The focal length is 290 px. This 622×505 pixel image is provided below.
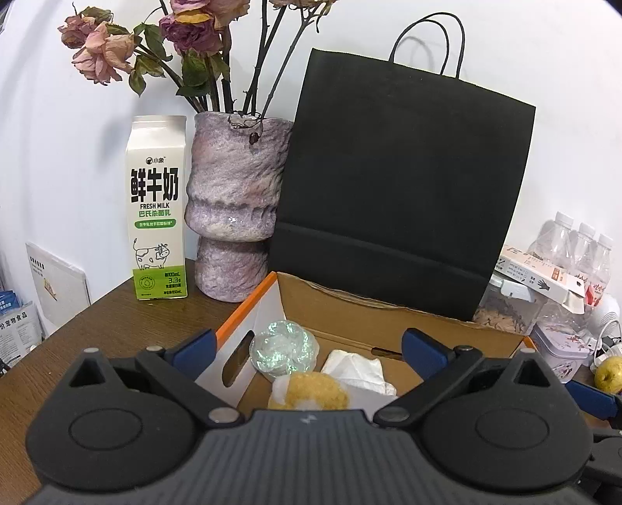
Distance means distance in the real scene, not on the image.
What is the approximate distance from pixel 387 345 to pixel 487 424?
0.957 feet

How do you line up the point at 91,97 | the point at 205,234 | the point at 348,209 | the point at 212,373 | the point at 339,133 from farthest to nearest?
1. the point at 91,97
2. the point at 205,234
3. the point at 348,209
4. the point at 339,133
5. the point at 212,373

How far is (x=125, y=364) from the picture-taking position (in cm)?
8.1

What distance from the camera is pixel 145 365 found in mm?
78

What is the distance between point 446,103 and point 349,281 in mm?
221

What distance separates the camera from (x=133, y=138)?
0.267 meters

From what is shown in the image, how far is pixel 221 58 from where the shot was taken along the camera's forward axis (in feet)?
0.769

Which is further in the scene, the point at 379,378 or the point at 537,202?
the point at 537,202

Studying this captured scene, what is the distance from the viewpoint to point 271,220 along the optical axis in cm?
34.2

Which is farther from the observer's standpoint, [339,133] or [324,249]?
[324,249]

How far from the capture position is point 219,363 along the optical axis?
0.677ft

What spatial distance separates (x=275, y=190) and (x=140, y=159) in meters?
0.163

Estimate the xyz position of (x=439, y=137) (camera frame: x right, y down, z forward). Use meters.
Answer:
(0.130, -0.121, 0.250)

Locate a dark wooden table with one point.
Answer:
[97, 330]

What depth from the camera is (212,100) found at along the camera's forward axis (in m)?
0.277

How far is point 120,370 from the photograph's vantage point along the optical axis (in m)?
0.077

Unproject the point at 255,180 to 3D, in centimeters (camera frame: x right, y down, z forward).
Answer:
(-6.0, -8.6, 30.9)

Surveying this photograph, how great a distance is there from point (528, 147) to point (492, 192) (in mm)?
67
